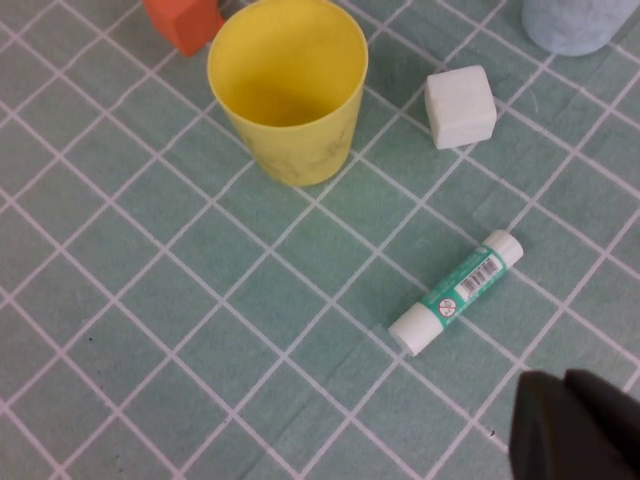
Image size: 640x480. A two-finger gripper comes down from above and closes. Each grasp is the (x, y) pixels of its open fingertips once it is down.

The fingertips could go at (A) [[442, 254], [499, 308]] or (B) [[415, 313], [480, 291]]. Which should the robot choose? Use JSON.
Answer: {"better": "A", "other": "too_narrow"}

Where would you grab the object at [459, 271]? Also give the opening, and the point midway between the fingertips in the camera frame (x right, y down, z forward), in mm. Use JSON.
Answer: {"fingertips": [[427, 268], [483, 322]], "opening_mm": 42, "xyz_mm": [78, 25, 333]}

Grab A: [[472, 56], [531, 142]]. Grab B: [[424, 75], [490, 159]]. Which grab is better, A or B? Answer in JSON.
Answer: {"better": "B", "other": "slips"}

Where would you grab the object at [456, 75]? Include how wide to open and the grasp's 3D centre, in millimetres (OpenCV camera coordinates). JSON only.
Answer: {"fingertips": [[408, 126], [501, 106]], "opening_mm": 57, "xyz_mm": [86, -81, 369]}

